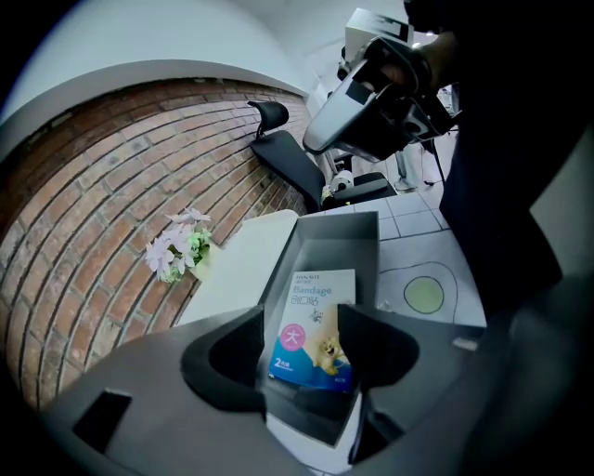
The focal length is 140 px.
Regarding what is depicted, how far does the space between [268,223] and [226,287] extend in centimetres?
12.6

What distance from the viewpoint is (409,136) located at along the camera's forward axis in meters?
0.117

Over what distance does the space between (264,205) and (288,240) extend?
537 millimetres

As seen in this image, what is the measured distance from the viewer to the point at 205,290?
0.652ft

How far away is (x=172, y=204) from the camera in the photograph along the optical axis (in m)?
0.338

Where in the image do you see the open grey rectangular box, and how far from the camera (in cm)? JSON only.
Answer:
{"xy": [340, 240], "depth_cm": 23.2}

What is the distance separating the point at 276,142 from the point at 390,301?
862mm

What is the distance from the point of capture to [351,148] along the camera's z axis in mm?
145

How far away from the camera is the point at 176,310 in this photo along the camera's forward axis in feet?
0.997

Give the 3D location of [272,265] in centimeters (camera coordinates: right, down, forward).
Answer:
(-3.4, 3.6, 17.9)

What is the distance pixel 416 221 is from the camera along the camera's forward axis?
193mm

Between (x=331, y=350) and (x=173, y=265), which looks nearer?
(x=331, y=350)

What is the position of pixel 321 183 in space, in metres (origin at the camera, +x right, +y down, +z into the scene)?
(0.167, -0.396, 0.979)

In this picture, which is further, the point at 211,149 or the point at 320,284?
the point at 211,149

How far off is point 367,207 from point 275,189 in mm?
653

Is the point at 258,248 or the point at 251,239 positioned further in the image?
the point at 251,239

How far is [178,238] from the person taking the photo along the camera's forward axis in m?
0.243

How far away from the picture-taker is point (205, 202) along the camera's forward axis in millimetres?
440
